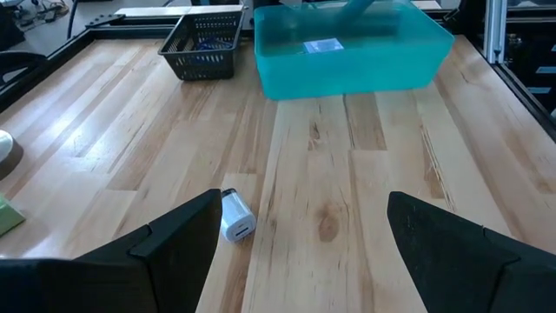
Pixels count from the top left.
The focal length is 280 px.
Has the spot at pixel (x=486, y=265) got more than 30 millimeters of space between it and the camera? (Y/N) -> Y
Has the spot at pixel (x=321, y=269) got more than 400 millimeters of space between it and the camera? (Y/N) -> N
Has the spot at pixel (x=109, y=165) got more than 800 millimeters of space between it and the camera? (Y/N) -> N
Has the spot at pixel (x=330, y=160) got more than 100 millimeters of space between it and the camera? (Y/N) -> Y
